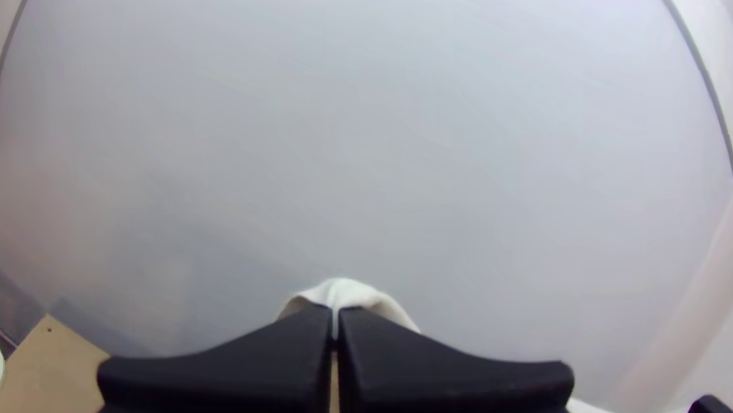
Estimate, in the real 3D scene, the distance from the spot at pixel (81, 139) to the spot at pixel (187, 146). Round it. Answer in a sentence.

They're about 20 cm apart.

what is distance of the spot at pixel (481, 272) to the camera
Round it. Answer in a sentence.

The depth is 60 cm.

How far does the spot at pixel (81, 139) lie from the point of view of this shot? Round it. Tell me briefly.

42 cm or so.

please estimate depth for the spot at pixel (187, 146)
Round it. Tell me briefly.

46 cm from the camera.

